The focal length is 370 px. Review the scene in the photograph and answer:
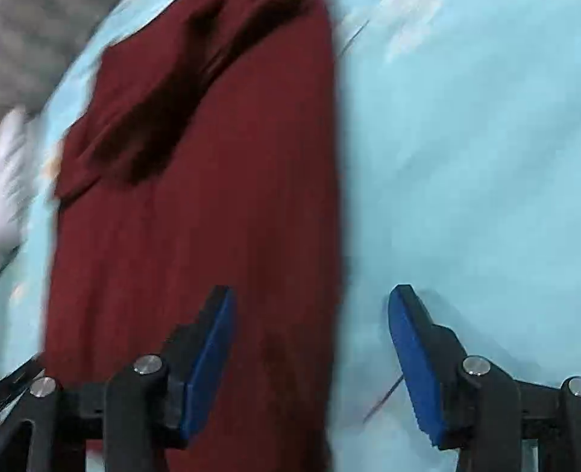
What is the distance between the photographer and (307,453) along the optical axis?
125 millimetres

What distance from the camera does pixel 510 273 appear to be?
0.336 ft

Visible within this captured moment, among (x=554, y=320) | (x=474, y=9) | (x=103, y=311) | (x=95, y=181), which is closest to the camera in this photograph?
(x=554, y=320)

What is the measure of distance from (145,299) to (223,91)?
0.506 feet

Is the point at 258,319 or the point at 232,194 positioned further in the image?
the point at 232,194

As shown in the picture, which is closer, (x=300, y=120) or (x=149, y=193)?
(x=300, y=120)

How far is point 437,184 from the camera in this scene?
12.7 cm

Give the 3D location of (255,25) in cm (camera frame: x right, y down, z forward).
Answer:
(-2.6, -14.5, 22.5)

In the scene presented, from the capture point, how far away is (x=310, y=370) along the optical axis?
0.446 ft

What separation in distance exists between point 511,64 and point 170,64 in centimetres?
26.3

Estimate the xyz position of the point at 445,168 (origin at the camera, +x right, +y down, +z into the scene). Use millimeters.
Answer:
(57, -24, 126)

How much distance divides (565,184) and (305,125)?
12.2 cm

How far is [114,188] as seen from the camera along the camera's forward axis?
13.33 inches

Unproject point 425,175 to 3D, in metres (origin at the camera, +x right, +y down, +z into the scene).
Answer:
(0.051, -0.022, 0.131)

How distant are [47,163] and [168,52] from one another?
461mm

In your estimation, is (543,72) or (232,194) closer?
(543,72)

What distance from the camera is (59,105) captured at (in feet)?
1.958

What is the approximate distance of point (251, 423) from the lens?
138 millimetres

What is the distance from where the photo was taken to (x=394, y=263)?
131 mm

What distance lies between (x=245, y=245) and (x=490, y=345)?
116mm

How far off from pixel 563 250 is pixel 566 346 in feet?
0.099

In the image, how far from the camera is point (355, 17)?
181 mm

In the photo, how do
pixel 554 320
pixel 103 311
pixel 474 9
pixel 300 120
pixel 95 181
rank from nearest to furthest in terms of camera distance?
pixel 554 320, pixel 474 9, pixel 300 120, pixel 103 311, pixel 95 181
